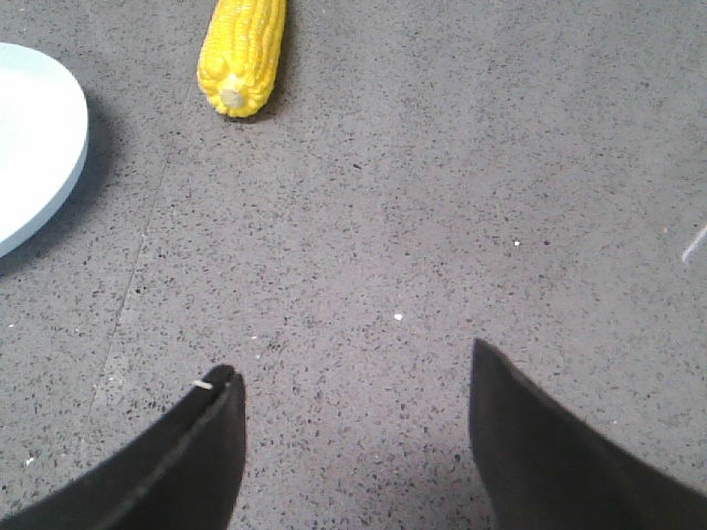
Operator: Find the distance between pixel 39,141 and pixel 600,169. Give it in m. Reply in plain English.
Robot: In the real scene, pixel 39,141 and pixel 600,169 are separated by 0.365 metres, point to point.
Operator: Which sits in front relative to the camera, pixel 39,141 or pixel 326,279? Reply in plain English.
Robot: Between pixel 326,279 and pixel 39,141, the nearer to the camera turns out to be pixel 326,279.
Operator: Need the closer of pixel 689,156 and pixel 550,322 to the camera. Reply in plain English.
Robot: Depth-wise, of pixel 689,156 and pixel 550,322, the nearer is pixel 550,322.
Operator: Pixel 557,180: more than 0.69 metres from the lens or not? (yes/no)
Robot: No.
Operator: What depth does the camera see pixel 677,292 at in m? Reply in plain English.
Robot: The depth of pixel 677,292 is 0.303 metres.
